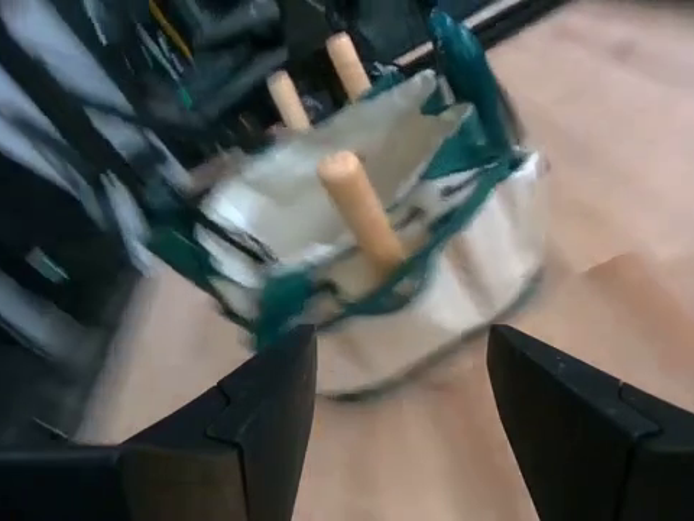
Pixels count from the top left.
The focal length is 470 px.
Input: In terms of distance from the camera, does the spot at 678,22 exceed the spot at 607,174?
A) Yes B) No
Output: A
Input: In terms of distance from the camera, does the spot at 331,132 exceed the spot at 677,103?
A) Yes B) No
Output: B
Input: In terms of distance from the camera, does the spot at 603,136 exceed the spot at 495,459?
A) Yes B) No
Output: A
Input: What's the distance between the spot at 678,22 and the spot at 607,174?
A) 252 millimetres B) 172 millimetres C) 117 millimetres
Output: A
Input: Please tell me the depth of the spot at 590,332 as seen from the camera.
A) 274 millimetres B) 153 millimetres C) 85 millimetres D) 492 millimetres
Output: A
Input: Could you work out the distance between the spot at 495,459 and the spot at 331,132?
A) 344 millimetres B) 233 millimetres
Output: B
